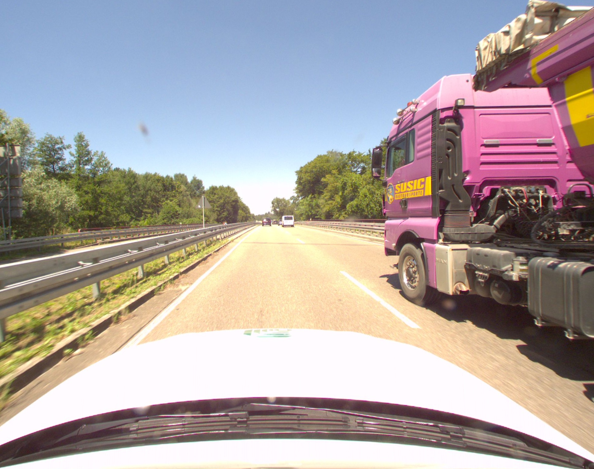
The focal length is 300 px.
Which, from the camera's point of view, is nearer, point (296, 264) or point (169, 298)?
point (169, 298)

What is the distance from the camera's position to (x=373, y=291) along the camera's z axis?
6028 millimetres

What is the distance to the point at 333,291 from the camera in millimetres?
5959

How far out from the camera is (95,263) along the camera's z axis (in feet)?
18.2

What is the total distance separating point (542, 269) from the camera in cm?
329

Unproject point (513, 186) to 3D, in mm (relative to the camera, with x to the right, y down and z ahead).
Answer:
(2526, -571, 3823)

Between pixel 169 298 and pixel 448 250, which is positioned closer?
pixel 448 250

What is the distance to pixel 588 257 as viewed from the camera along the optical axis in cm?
294

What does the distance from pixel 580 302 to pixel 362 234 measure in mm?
17648

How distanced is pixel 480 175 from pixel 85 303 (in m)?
6.04

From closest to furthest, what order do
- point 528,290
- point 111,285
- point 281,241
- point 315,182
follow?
point 528,290, point 111,285, point 281,241, point 315,182

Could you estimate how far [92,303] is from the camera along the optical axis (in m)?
4.50

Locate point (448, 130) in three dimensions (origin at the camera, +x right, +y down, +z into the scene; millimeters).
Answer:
(2055, -1427, 4291)

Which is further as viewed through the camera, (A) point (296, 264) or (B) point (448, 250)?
(A) point (296, 264)

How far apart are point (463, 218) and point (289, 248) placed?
9735 mm

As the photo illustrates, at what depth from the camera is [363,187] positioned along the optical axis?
1848 inches

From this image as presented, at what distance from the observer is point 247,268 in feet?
27.8

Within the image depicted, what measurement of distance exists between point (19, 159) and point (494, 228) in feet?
73.2

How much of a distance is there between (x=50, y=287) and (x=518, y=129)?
6.21 metres

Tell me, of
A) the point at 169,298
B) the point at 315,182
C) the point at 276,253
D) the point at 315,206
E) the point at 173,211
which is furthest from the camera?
the point at 173,211

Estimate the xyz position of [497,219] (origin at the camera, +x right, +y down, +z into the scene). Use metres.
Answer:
(2.34, -0.19, 3.84)

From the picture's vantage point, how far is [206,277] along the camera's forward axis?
7.19m

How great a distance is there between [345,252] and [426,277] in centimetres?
689
